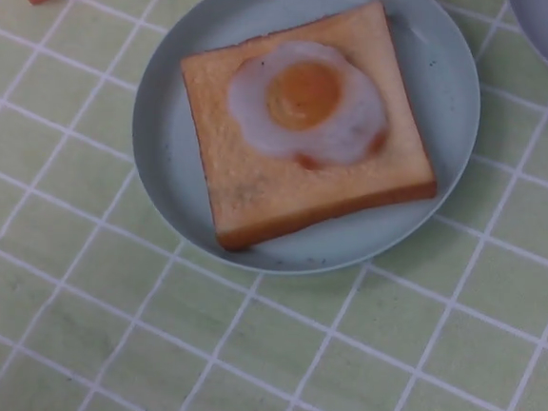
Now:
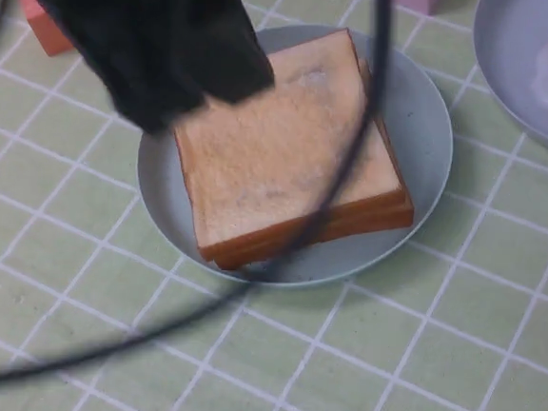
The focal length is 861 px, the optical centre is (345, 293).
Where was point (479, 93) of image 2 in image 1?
[511, 35]
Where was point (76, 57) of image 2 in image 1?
[65, 3]
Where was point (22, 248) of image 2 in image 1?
[16, 230]
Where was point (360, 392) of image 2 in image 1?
[380, 388]
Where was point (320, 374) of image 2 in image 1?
[337, 368]
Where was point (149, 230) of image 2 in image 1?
[147, 207]
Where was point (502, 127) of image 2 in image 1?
[537, 76]
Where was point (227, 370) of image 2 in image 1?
[238, 364]
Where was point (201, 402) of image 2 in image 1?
[211, 401]
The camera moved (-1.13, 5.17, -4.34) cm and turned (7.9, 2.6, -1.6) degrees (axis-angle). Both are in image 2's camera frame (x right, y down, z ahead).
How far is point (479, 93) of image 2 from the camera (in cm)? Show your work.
In image 1: (511, 35)
Lens distortion: small
Corrected for the turn = (511, 35) rotated by (-7.9, -2.6, 1.6) degrees = (472, 165)
Shift in y = 165 - 93 = 72 px
Pixels from centre = 165 - 293 = -128 px
Depth = (focal length * move down - pixels from centre * move ahead) / shift = (861 * 5.17 - (-128) * (-4.34)) / 72 = (4451.37 - 555.52) / 72 = 3895.85 / 72 = 54.1 cm
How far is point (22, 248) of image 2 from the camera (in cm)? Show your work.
In image 1: (16, 230)
Lens distortion: small
Corrected for the turn = (16, 230) rotated by (-7.9, -2.6, 1.6) degrees = (-29, 339)
Shift in y = 339 - 248 = 91 px
Pixels from centre = 339 - 293 = 46 px
Depth = (focal length * move down - pixels from centre * move ahead) / shift = (861 * 5.17 - 46 * (-4.34)) / 91 = (4451.37 - (-199.64)) / 91 = 4651.01 / 91 = 51.1 cm
